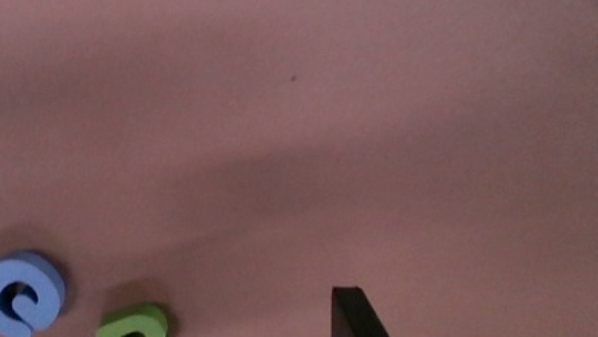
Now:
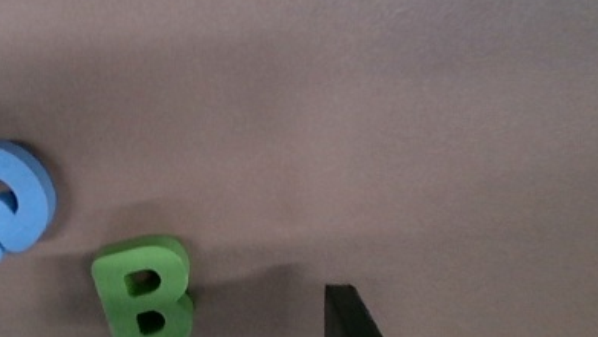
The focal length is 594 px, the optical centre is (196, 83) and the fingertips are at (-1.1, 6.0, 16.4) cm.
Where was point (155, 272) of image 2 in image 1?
[141, 332]
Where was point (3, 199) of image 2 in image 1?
[27, 295]
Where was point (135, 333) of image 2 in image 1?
out of view
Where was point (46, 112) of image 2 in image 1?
[50, 228]
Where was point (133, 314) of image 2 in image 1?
out of view
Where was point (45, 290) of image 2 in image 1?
out of view
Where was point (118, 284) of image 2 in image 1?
out of view
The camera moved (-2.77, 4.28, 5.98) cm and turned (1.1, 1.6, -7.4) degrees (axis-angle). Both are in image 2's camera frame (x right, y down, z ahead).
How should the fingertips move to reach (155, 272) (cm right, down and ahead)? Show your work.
In image 1: (141, 332)
Lens distortion: small
Without the rotation = (141, 332) rotated by (-1.1, -1.6, 7.4) degrees = (91, 336)
Disparity in x = 91 - 155 = -64 px
Pixels from centre = 91 - 196 = -105 px
Depth = (focal length * move right - pixels from centre * move ahead) / disparity = (594 * (-2.77) - (-105) * 5.98) / (-64) = (-1645.38 - (-627.9)) / (-64) = -1017.48 / (-64) = 15.9 cm
Right of the camera = (x - centre x) * depth / focal length = (155 - 196) * 15.9 / 594 = -1.1 cm
Down from the camera = (y - centre y) * depth / focal length = (272 - 83) * 15.9 / 594 = 5.1 cm
Offset = (right, down, depth) - fingertips = (-1.1, 5.1, 15.9) - (-1.1, 6.0, 16.4) = (0.0, -0.9, -0.5) cm
Between the fingers? yes
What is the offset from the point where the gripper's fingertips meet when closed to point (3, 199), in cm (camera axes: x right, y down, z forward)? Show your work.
In image 1: (27, 295)
Lens distortion: small
Without the rotation = (27, 295) rotated by (-1.1, -1.6, 7.4) degrees = (-19, 285)
Disparity in y = 285 - 199 = 86 px
Pixels from centre = 285 - 83 = 202 px
Depth = (focal length * move down - pixels from centre * move ahead) / disparity = (594 * 4.28 - 202 * 5.98) / 86 = (2542.32 - 1207.96) / 86 = 1334.36 / 86 = 15.5 cm
Right of the camera = (x - centre x) * depth / focal length = (3 - 196) * 15.5 / 594 = -5.0 cm
Down from the camera = (y - centre y) * depth / focal length = (199 - 83) * 15.5 / 594 = 3.0 cm
Offset = (right, down, depth) - fingertips = (-5.0, 3.0, 15.5) - (-1.1, 6.0, 16.4) = (-3.9, -3.0, -0.9) cm
Between the fingers? no
